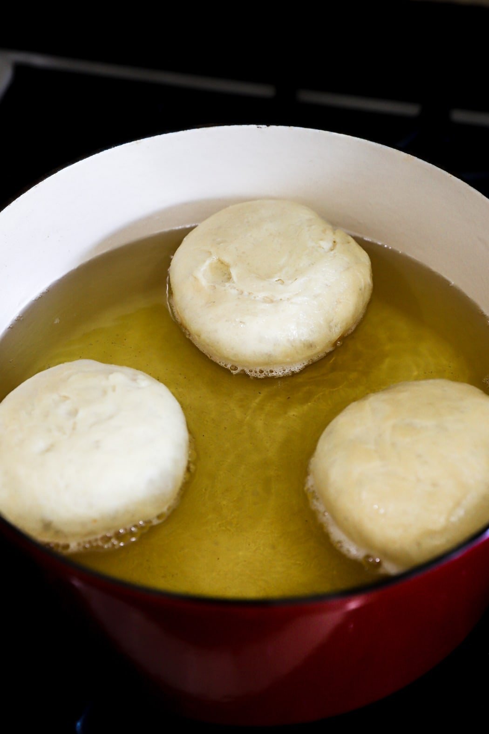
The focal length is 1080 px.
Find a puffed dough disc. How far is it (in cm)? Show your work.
Position in the image: (269, 286)
Opposite edges: (172, 289), (370, 283)
Size in pixels = √((370 − 172)² + (289 − 283)²) = 198 px
Actual size ≈ 8.8 cm
Distance = focal length × actual size / size in pixels = 1080 × 8.8 / 198 = 48.0 cm
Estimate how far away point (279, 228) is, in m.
0.496
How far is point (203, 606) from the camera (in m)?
0.335
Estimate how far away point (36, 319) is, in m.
0.506
